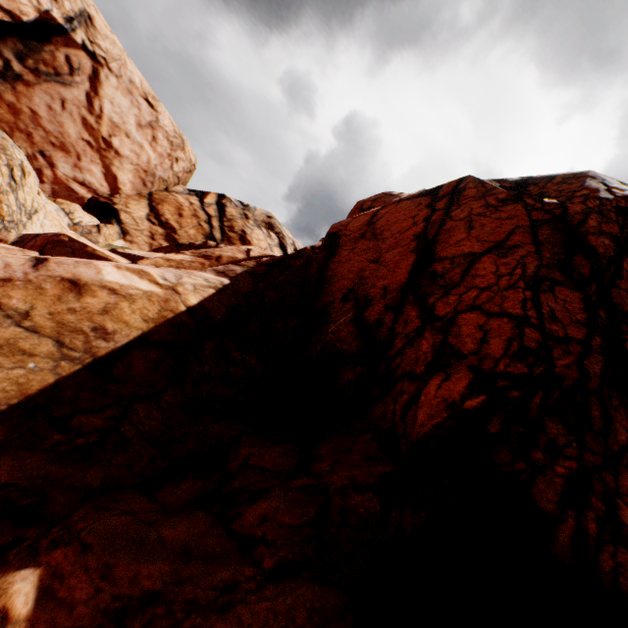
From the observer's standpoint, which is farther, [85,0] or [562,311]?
[85,0]

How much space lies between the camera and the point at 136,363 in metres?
7.23

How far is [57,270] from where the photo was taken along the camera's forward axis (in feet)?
22.3

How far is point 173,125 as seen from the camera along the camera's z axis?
114ft

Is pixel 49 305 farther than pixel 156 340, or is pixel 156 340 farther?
pixel 156 340

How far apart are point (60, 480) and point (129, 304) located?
3.61 meters

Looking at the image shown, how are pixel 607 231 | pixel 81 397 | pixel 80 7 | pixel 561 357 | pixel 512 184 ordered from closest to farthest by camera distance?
1. pixel 81 397
2. pixel 561 357
3. pixel 607 231
4. pixel 512 184
5. pixel 80 7

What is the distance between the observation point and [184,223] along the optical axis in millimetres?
33062

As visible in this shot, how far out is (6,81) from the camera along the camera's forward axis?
78.1ft

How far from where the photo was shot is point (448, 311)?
848cm

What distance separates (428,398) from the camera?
7.09m

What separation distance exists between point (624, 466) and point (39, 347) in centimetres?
1148

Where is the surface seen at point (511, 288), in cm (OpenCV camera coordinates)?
(497, -63, 789)

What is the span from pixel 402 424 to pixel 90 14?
40.3m

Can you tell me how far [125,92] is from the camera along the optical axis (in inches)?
1174

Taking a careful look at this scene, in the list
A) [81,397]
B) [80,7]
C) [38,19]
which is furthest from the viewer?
[80,7]

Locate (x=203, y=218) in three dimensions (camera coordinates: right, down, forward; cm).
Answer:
(-1214, -1052, 3453)

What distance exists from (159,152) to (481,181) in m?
34.2

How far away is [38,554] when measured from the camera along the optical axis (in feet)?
12.4

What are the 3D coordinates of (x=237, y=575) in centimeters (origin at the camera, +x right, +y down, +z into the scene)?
(-97, 335, 402)

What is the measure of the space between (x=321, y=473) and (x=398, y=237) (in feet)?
29.0

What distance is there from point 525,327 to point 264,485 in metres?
6.44
